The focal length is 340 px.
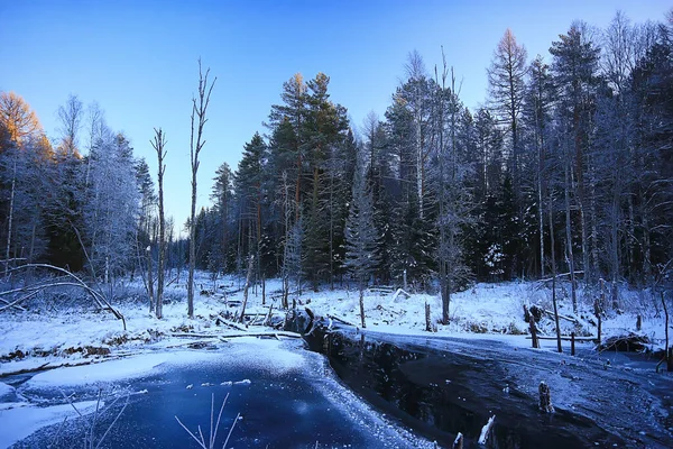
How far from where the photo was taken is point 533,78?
26.0 m

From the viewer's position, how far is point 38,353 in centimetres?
948

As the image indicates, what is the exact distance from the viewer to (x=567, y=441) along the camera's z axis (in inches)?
216

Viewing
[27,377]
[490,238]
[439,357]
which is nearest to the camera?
[27,377]

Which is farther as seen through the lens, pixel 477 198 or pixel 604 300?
pixel 477 198

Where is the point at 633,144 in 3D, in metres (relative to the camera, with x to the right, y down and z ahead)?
(14.72, -3.98, 17.06)

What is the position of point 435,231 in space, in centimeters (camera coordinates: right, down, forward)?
(645, 47, 2233)

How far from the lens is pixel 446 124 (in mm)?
25812

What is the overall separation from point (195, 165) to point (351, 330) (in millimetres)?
11291

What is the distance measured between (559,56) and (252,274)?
30586 millimetres

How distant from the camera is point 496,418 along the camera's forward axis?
21.0 ft

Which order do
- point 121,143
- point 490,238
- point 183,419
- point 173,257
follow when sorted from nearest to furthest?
point 183,419 < point 490,238 < point 121,143 < point 173,257

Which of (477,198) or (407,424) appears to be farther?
(477,198)

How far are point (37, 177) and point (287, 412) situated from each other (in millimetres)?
27111

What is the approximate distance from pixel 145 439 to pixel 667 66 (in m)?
27.5

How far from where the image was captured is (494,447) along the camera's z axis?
5.32 metres

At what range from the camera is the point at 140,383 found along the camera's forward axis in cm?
776

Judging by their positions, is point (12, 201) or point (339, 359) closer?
point (339, 359)

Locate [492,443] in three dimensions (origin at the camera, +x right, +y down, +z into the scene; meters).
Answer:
(2.46, 3.45, 5.41)

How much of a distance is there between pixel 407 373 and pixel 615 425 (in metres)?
4.69

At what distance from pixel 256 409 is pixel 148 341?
7714 millimetres

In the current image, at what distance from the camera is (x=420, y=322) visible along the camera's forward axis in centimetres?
1697

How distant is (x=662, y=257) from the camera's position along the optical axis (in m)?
18.4
